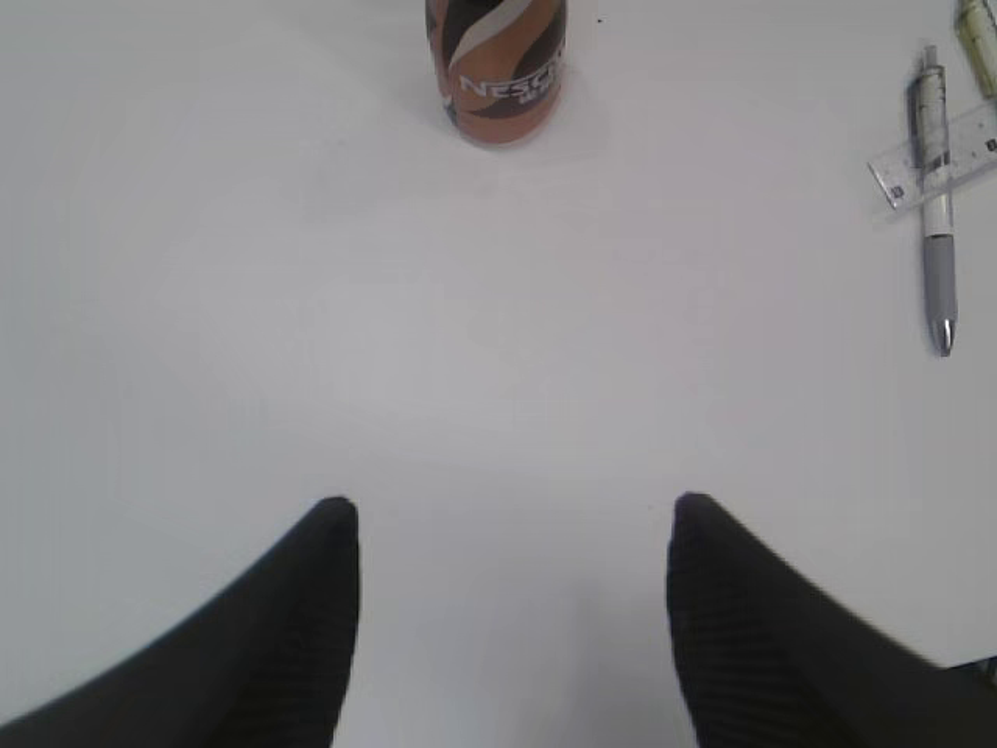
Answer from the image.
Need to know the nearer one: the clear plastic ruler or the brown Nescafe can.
brown Nescafe can
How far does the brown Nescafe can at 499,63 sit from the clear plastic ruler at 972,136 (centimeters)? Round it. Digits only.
23
